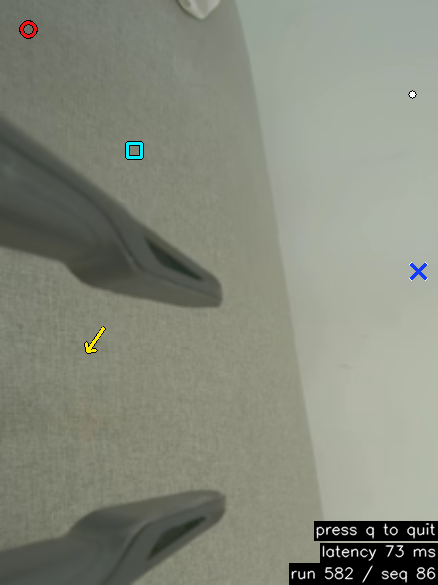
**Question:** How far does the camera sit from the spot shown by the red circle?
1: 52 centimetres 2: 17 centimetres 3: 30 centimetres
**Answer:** 3

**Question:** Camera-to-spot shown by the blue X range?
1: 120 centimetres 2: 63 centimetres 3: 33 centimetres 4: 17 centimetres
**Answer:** 2

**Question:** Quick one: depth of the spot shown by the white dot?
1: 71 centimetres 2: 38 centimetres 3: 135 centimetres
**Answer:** 1

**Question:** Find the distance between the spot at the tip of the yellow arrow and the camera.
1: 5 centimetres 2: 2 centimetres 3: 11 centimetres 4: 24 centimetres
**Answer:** 4

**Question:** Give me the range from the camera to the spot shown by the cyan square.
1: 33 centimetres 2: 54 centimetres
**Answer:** 1

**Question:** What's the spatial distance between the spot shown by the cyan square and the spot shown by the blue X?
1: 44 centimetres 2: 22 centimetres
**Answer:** 1

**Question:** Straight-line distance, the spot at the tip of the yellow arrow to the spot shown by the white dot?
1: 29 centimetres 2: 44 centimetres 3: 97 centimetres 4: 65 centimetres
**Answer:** 4

